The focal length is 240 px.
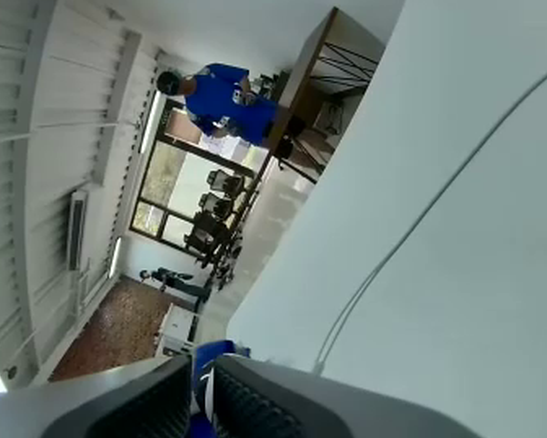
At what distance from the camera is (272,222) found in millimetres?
3436

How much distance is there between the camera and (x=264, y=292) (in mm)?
486

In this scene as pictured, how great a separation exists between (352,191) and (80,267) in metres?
4.370

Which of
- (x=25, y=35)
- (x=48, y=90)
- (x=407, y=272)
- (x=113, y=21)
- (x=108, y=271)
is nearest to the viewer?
(x=407, y=272)

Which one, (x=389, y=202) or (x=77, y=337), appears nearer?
(x=389, y=202)

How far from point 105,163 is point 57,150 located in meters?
1.045

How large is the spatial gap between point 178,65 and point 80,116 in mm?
2321

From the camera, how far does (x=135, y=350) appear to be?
3.715 metres

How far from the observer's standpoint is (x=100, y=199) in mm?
3238

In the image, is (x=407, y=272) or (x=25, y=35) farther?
(x=25, y=35)

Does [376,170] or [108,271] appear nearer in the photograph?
[376,170]

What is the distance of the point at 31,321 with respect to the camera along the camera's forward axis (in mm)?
2190

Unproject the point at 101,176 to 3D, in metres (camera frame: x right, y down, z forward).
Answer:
(-2.685, -0.735, 3.292)

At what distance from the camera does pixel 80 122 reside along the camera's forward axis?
243.6 cm

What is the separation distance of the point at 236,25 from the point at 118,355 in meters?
5.161

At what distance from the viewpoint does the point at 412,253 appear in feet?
0.666

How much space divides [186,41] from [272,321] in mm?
3538

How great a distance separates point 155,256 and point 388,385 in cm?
466.8

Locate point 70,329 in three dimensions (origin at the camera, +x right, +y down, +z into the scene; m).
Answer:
(-3.640, 2.067, 3.273)

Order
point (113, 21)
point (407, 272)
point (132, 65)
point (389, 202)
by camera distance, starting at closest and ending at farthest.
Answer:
point (407, 272) < point (389, 202) < point (113, 21) < point (132, 65)

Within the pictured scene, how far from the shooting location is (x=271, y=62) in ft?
7.974

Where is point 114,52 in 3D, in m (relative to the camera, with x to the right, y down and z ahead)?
(-1.986, -2.337, 2.559)

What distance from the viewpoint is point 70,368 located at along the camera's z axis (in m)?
2.972
